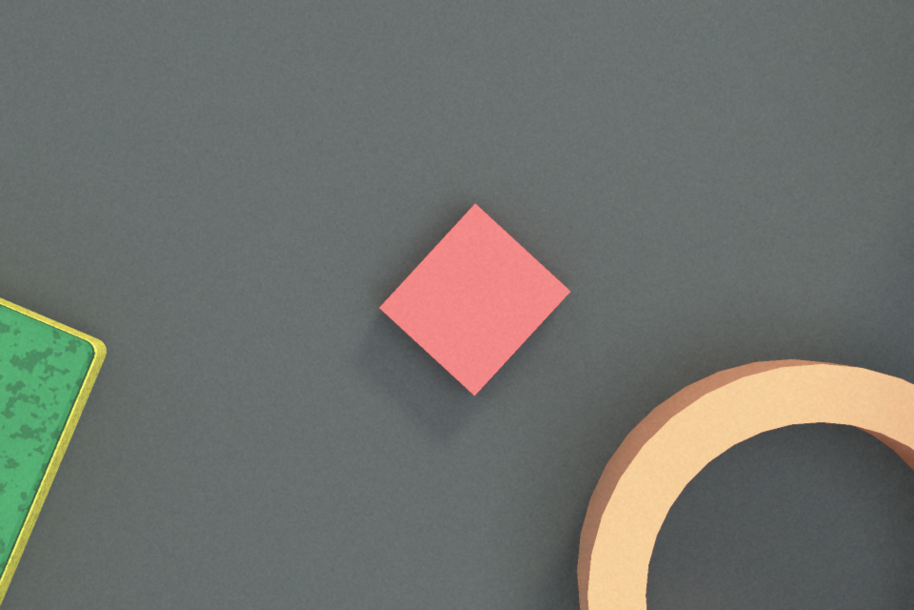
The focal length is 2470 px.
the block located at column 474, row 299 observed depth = 57 centimeters
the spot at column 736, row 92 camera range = 59 centimeters
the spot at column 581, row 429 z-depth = 59 centimeters
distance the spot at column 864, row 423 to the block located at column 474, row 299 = 9 centimeters
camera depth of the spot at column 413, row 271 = 57 centimeters
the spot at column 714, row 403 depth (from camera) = 54 centimeters
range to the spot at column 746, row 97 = 59 centimeters
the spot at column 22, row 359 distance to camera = 56 centimeters
